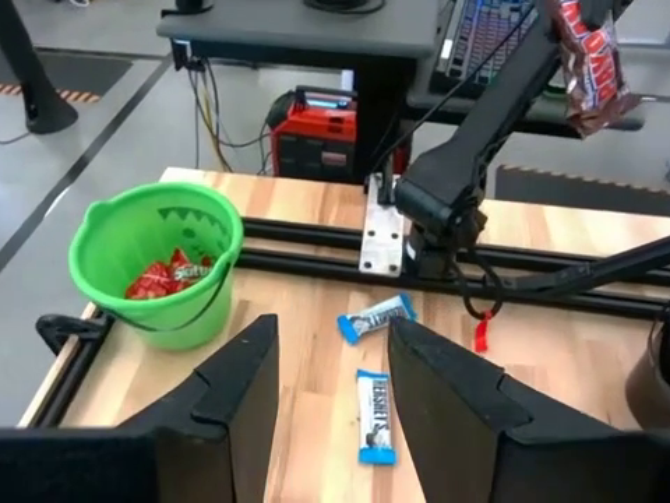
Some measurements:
Q: What's the distance to the green basket from the camera position? Answer in a sentence.
A: The depth is 51.7 cm.
Q: Not the length, the width: how wide is the green basket? Tell me briefly.
A: Somewhere near 16.3 cm.
